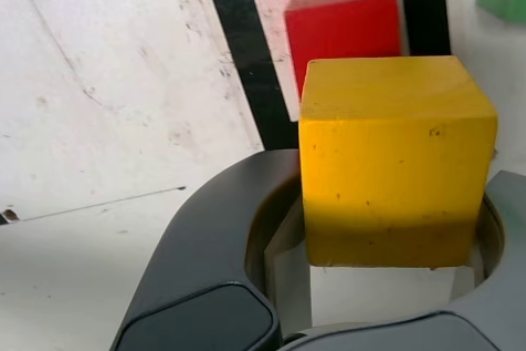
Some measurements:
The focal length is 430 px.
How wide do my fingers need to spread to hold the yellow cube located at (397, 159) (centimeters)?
about 3.8 centimeters

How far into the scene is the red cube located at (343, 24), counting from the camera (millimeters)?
about 155 millimeters

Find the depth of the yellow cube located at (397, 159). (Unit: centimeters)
about 8.7 centimeters

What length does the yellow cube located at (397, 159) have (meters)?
about 0.054 meters

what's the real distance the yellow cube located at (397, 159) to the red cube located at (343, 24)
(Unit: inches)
about 3.5 inches

